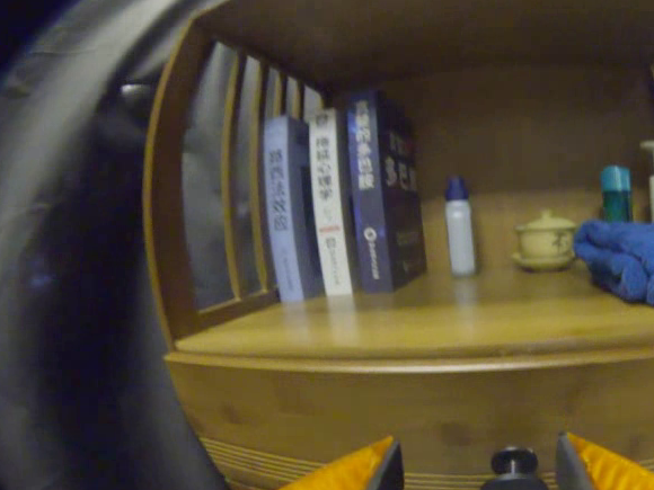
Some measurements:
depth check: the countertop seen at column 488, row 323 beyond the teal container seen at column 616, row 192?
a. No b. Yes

a

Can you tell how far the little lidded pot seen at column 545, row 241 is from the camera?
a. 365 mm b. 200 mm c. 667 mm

a

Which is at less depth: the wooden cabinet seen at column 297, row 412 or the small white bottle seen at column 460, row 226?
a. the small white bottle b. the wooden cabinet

b

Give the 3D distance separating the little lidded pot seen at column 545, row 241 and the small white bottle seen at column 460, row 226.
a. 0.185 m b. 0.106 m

b

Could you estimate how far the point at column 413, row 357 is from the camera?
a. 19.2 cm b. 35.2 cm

a

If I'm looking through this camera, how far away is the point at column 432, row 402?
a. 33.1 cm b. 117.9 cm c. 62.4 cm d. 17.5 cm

d

